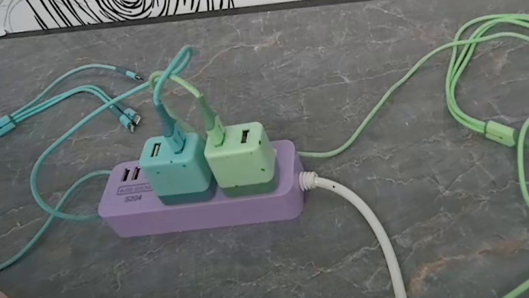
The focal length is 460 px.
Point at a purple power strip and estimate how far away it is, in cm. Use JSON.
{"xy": [133, 212], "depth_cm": 34.9}
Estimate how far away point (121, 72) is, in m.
0.516
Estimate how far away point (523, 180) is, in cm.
31.1
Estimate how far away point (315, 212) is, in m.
0.348
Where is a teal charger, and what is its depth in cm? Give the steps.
Position in the image: (179, 172)
Opposite edges: (148, 179), (205, 160)
Apparent size = √((205 − 148)² + (179 − 160)²) = 60 px
True size ≈ 4.3 cm
Distance = focal length × true size ÷ apparent size = 460 × 4.3 ÷ 60 = 33.0 cm
